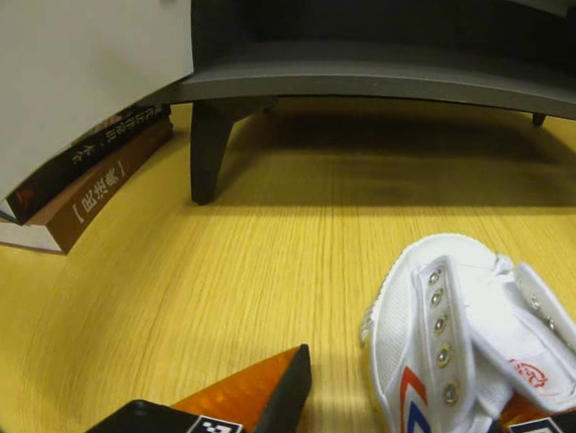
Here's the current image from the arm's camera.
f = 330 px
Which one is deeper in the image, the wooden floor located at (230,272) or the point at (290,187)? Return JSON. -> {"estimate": "point at (290,187)"}
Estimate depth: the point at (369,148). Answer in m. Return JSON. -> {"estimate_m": 0.336}
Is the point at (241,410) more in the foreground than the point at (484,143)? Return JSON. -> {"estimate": true}
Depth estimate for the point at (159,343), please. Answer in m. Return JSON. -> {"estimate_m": 0.176}
